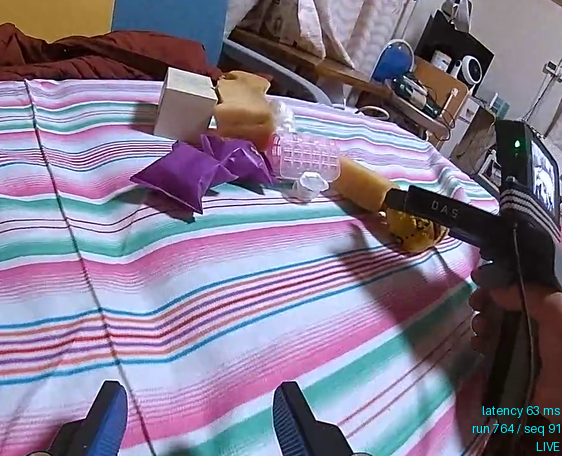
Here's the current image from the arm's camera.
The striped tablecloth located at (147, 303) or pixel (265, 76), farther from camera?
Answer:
It's pixel (265, 76).
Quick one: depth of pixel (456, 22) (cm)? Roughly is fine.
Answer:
Around 170cm.
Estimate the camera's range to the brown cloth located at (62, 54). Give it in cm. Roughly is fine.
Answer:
The depth is 51cm.
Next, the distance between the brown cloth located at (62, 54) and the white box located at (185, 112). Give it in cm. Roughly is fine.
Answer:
I get 37cm.
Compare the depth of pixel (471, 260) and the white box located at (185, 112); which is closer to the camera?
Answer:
It looks like the white box located at (185, 112) is nearer.
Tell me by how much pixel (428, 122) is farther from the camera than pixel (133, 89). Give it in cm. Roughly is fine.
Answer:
I'd say 142cm.
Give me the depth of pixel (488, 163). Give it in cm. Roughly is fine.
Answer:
I'd estimate 260cm.
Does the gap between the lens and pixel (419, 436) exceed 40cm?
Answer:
No.
